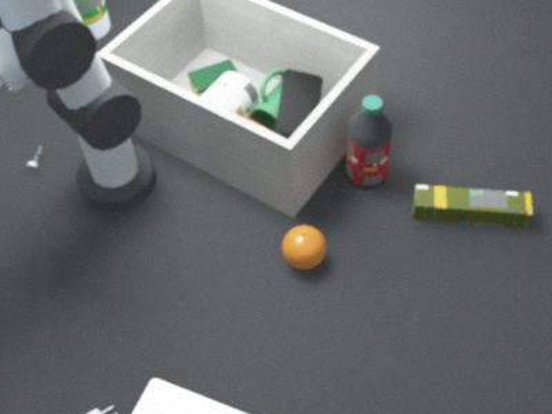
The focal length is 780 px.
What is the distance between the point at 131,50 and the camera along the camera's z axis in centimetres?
132.0

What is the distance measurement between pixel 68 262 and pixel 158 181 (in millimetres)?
202

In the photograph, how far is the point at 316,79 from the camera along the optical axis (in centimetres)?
134.4

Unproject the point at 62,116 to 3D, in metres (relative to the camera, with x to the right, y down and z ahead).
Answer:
(-0.315, -0.134, 1.157)

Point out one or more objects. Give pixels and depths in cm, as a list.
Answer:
- bottle (369,145): 120.2 cm
- box (472,206): 121.8 cm
- phone (297,100): 131.0 cm

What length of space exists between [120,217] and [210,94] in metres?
0.255

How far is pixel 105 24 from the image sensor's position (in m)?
1.543

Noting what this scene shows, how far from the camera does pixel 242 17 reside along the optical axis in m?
1.385

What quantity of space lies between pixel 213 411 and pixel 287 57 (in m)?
0.641

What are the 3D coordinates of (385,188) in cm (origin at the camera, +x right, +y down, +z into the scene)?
(18.3, -3.1, 129.5)

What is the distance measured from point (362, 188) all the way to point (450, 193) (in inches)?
5.76

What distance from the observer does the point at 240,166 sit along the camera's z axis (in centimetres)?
125.0

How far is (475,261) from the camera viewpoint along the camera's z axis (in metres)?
1.203

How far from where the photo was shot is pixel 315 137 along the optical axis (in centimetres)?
119.2

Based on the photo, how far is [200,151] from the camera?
129.2cm
